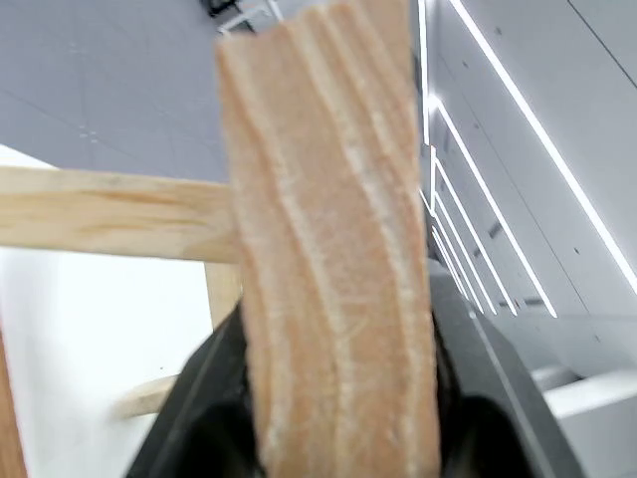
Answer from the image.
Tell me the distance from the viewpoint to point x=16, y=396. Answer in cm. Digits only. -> 21.9
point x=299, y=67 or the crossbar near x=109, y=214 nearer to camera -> point x=299, y=67
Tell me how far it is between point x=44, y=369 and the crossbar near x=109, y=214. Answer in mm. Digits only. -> 251
